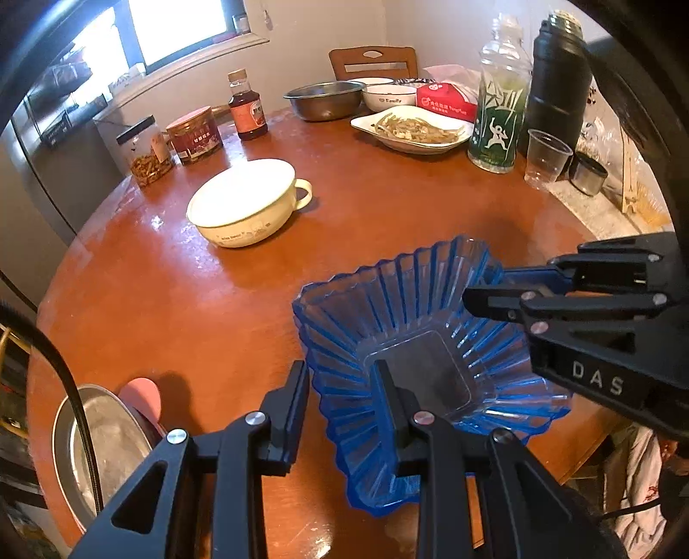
Which is at less depth: the white bowl located at column 387, row 96 or the plastic cup located at column 547, row 159? Return JSON.
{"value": "plastic cup"}

Which is at less depth: the steel bowl located at column 325, row 99 or the round brown table located at column 181, row 309? Return JSON.
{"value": "round brown table"}

Which is at less depth: the green bottle located at column 499, row 112 or pixel column 350, row 284? Return JSON.
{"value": "pixel column 350, row 284"}

